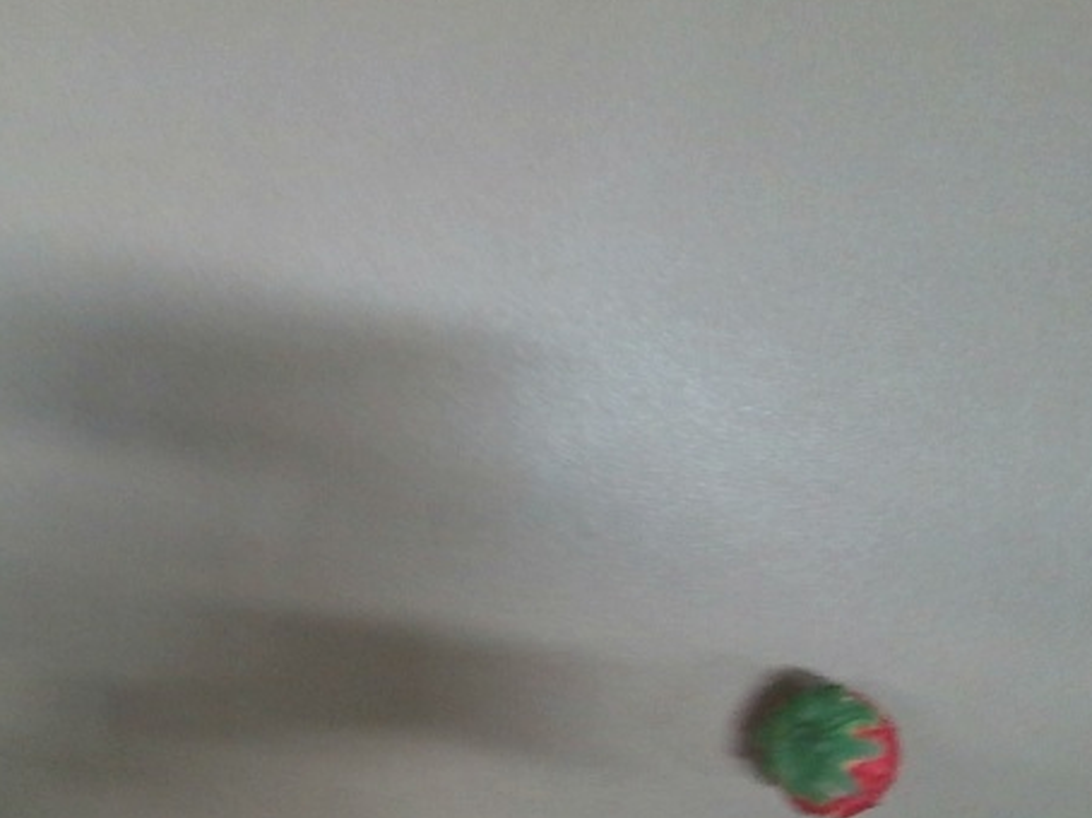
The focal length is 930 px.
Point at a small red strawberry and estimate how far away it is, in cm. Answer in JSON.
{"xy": [826, 744], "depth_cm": 22.4}
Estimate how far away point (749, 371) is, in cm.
23.3
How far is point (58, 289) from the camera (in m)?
0.230
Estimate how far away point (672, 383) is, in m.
0.234
